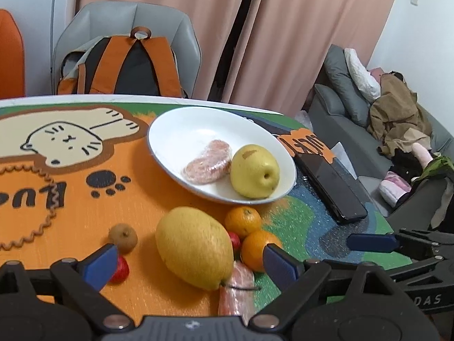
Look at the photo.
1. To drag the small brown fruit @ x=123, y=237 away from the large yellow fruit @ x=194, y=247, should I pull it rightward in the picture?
no
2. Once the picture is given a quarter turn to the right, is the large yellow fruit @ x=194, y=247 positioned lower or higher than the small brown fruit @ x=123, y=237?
lower
